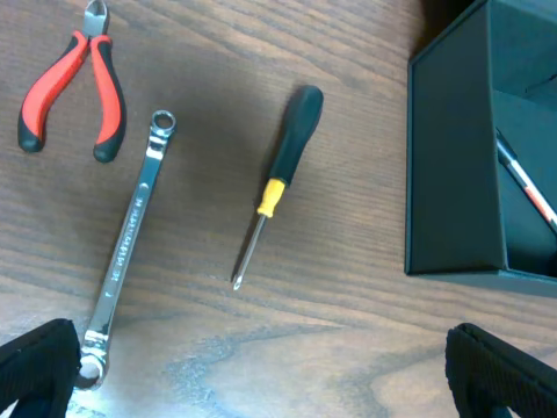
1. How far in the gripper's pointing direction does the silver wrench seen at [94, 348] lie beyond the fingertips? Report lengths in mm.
I'd say 78mm.
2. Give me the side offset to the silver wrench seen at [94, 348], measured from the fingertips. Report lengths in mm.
Something like 91mm left.
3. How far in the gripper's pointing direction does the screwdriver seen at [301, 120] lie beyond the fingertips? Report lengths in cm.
Roughly 19cm.
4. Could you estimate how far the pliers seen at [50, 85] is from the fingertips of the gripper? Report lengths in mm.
approx 207mm
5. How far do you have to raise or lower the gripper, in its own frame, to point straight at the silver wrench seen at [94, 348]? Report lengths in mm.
The gripper should go 85mm down.
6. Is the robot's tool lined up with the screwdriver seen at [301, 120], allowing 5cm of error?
yes
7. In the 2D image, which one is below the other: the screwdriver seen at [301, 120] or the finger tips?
The finger tips appear below the screwdriver seen at [301, 120] in the 2D image.
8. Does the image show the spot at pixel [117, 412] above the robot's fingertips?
No.
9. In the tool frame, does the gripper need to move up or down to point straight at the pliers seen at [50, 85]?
Move up.
